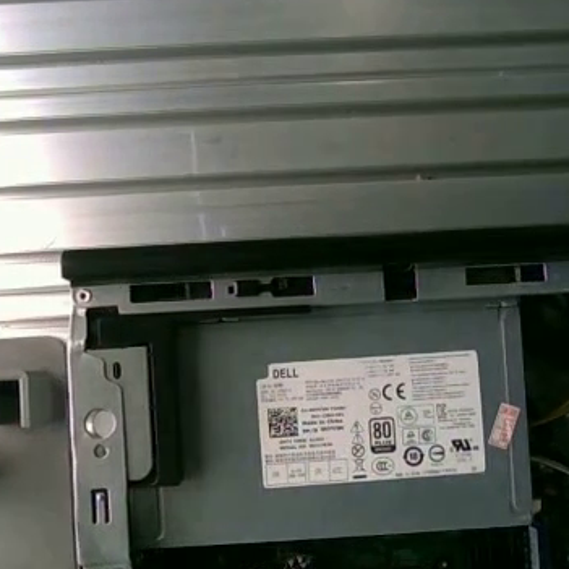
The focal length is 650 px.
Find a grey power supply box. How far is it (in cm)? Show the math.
Location: (337, 422)
Edge pixels: (182, 432), (520, 410)
Apparent span = sqrt((520 - 182)**2 + (432 - 410)**2) = 339 px
Actual span ~ 11.7 cm
Depth = focal length * actual span / apparent span = 650 * 11.7 / 339 = 22.4 cm
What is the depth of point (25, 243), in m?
0.38
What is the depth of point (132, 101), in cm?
38.2
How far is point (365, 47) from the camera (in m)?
0.39
